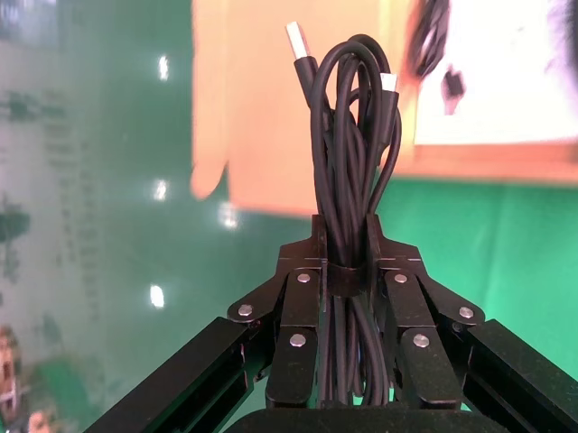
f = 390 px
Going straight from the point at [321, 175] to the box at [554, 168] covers 8.1 in.
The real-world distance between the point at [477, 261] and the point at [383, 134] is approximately 8.7 in.
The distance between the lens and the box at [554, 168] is 10.2 in.
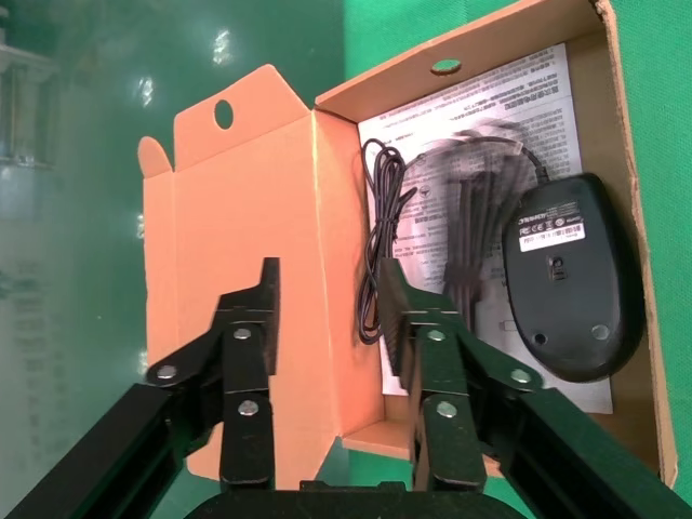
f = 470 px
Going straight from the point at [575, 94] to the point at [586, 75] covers 0.4 in.
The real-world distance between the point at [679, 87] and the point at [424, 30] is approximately 6.7 in.
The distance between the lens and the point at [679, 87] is 10.5 in.
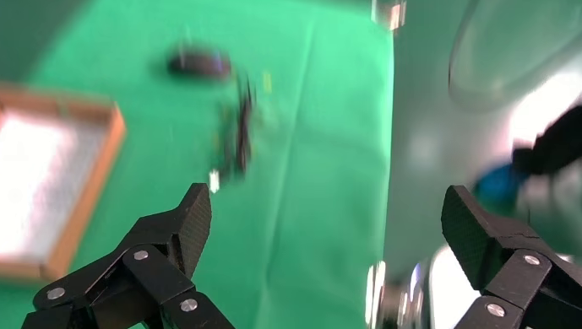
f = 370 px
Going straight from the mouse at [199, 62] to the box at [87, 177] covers 11.1 in.
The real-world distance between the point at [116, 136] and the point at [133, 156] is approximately 1.5 in.
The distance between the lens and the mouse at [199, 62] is 26.0 in.
